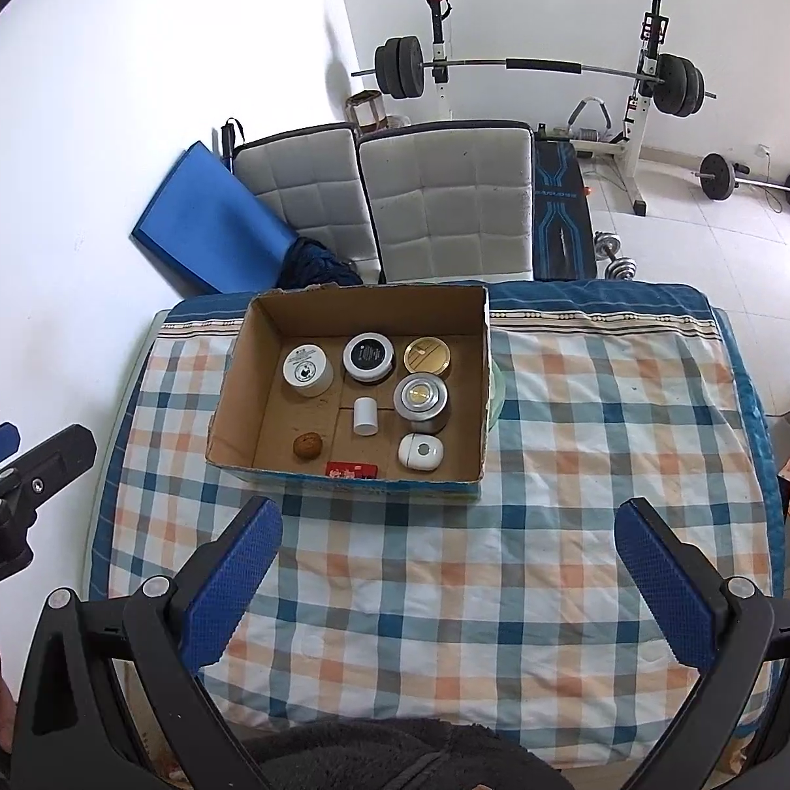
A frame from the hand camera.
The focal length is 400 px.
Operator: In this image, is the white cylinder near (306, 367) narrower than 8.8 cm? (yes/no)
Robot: yes
